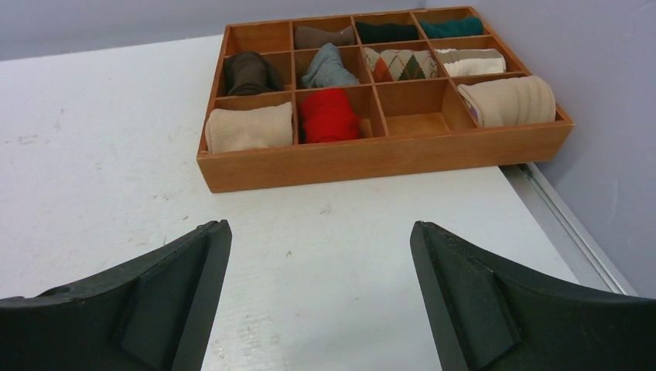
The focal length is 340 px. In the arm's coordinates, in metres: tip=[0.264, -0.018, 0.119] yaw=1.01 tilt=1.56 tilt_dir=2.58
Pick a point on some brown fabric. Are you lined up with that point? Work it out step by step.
Brown fabric: at (254, 79)
Going straight down, the gripper lands at: (328, 319)
Error right in the image ≈ -0.079 m
Error up in the image ≈ 0.247 m
Image right, in the arm's axes = (cos(yaw), sin(yaw)) = (cos(1.01), sin(1.01)) = (0.532, 0.847)
Image up, in the arm's axes = (-sin(yaw), cos(yaw)) = (-0.847, 0.532)
Move = error right × image right + error up × image up = -0.079 × (0.532, 0.847) + 0.247 × (-0.847, 0.532) = (-0.251, 0.064) m
Goal = tip + move = (0.264, -0.018) + (-0.251, 0.064) = (0.013, 0.046) m
Length of the move = √((-0.251)² + 0.064²) = 0.259 m
Lined up (within 0.02 m)? 0.259 ≥ 0.02, so no
